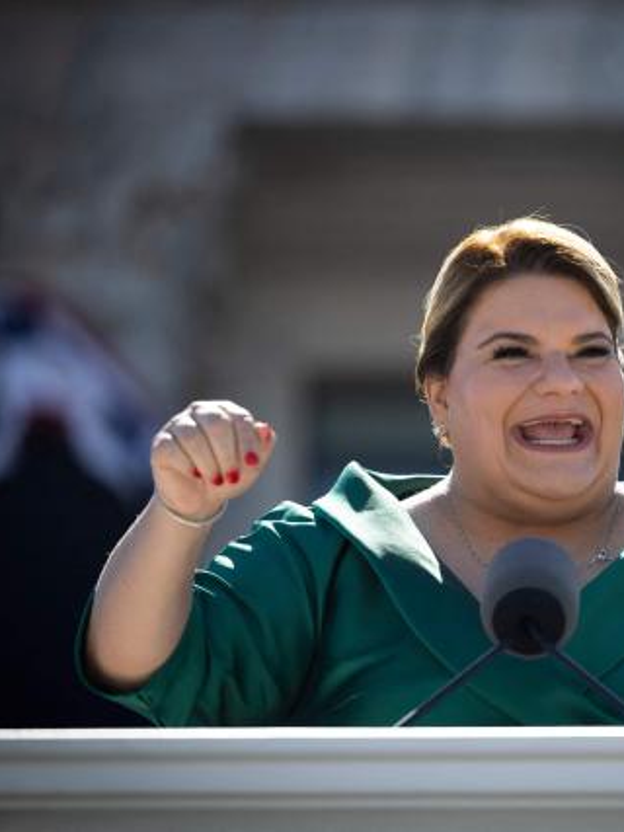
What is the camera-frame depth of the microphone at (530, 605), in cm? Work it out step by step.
Edge pixels: (530, 537), (530, 658)
Actual size across the line of sight ≈ 11.4 cm
Size in pixels = 658 − 537 = 121 px
Focal length ≈ 4310 px
Distance from the camera = focal length × actual size / size in pixels = 4310 × 11.4 / 121 = 406.1 cm
